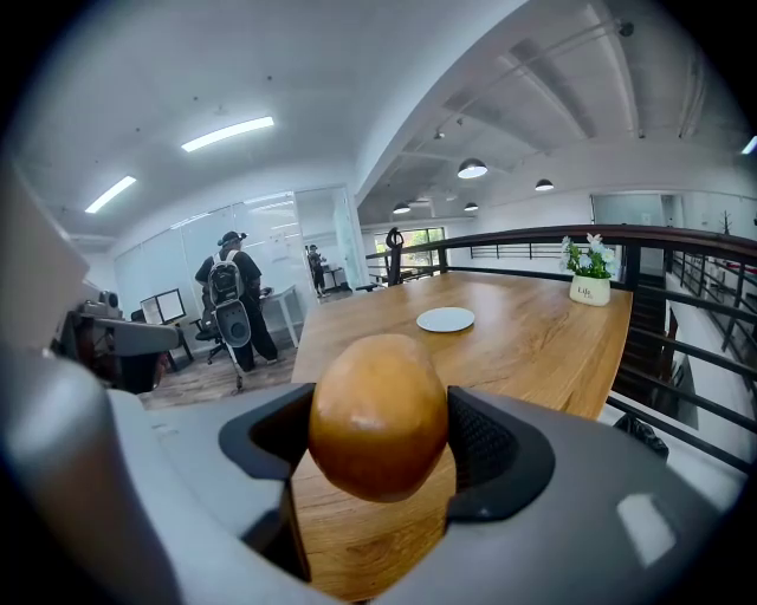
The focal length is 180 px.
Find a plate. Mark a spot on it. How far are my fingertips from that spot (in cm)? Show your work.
Where the fingertips would meet: pixel (369, 382), depth ≈ 10.7 cm
Plate: pixel (446, 319), depth ≈ 46.5 cm
Forward = object depth - fingertip depth = 46.5 - 10.7 = 35.8 cm
Right of the fingertips ≈ 18.6 cm
Down from the fingertips ≈ 0.3 cm
Distance = sqrt(forward^2 + right^2 + down^2) = sqrt(35.8^2 + 18.6^2 + 0.3^2) = 40.3 cm
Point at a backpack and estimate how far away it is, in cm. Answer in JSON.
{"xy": [231, 301], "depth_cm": 141.3}
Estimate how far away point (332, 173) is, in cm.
279.7
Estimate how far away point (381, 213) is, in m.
5.795
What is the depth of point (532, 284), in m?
0.610
